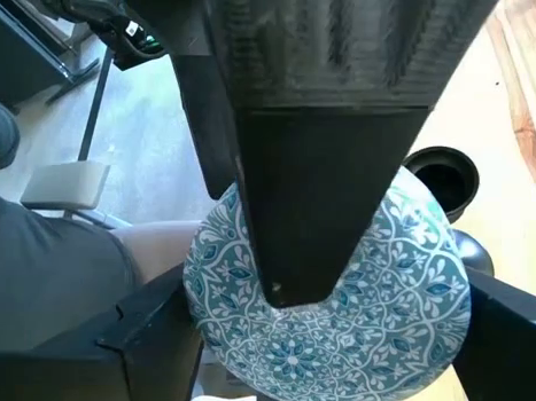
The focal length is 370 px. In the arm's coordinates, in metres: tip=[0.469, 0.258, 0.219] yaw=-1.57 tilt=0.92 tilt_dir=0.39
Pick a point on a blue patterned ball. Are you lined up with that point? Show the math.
Blue patterned ball: pixel (373, 307)
Where the gripper would land, going straight down: (324, 267)
Offset right in the image: about 0.020 m
Offset up in the image: about -0.018 m
Image right, in the arm's axes = (cos(yaw), sin(yaw)) = (cos(-1.57), sin(-1.57)) = (0.001, -1.000)
Image up, in the arm's axes = (-sin(yaw), cos(yaw)) = (1.000, 0.001)
Move = offset right * image right + offset up * image up = 0.020 * (0.001, -1.000) + (-0.018) * (1.000, 0.001) = (-0.018, -0.020) m
Goal = tip + move = (0.469, 0.258) + (-0.018, -0.020) = (0.451, 0.238) m
Length of the move = sqrt((-0.018)^2 + (-0.020)^2) = 0.027 m
Lined up (within 0.02 m)? 0.027 >= 0.02, so no
